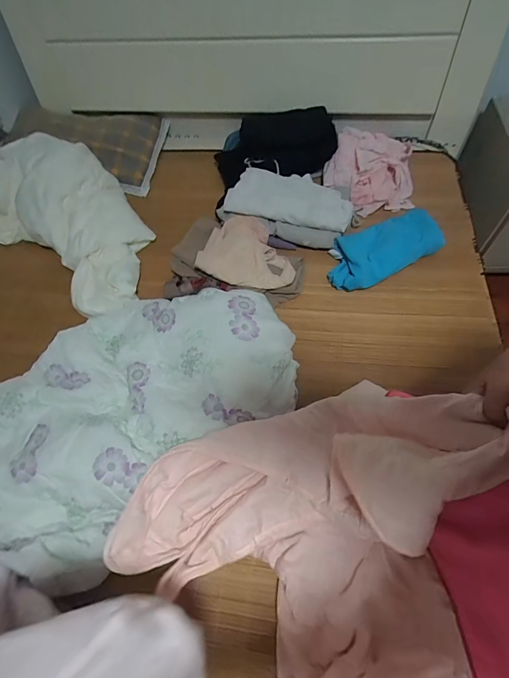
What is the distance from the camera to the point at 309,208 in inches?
39.86

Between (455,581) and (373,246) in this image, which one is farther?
(373,246)

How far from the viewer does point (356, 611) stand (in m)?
0.552

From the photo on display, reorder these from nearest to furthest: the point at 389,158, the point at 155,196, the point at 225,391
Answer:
the point at 225,391 < the point at 389,158 < the point at 155,196

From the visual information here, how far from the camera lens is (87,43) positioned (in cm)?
108.6

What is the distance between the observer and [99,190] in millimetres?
1026

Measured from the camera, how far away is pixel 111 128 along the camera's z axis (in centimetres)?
114.9

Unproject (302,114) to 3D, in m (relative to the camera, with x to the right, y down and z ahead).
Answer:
(0.156, -0.733, 1.152)

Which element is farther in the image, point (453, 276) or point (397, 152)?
point (397, 152)

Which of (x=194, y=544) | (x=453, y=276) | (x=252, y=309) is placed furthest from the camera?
(x=453, y=276)

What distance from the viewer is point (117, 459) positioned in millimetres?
648

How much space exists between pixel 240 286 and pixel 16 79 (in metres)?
0.964

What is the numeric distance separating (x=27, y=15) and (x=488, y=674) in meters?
1.804

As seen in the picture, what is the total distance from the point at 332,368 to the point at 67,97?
1323mm

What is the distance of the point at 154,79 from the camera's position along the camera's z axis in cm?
110.9

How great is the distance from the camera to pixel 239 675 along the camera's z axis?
575mm

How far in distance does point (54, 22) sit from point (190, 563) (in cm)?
147.6

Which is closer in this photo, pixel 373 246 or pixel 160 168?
pixel 373 246

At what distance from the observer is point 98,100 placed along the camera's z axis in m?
1.251

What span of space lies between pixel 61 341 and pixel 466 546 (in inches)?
33.08

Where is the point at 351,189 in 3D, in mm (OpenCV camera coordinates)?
(283, -436, 1029)

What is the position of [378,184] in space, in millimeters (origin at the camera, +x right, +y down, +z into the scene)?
(360, -449, 1026)

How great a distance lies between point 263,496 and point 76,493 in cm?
34.2
